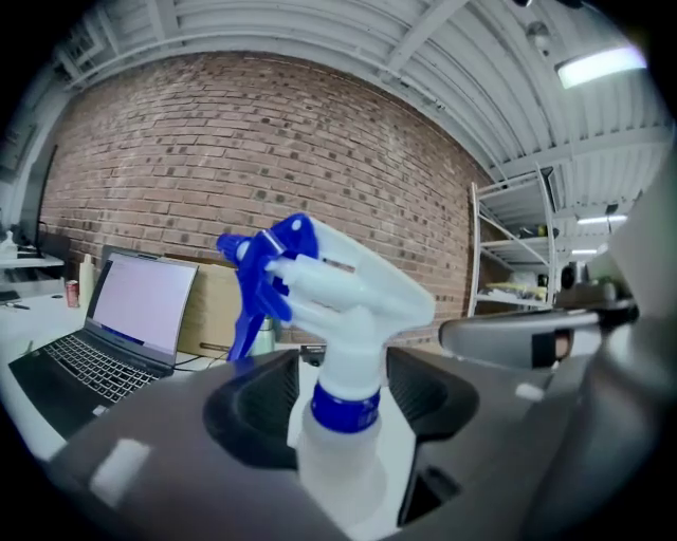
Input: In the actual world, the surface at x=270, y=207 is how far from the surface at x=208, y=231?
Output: 0.263 meters
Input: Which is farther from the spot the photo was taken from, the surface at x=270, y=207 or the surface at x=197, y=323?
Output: the surface at x=270, y=207
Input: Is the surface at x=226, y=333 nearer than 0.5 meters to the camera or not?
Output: yes
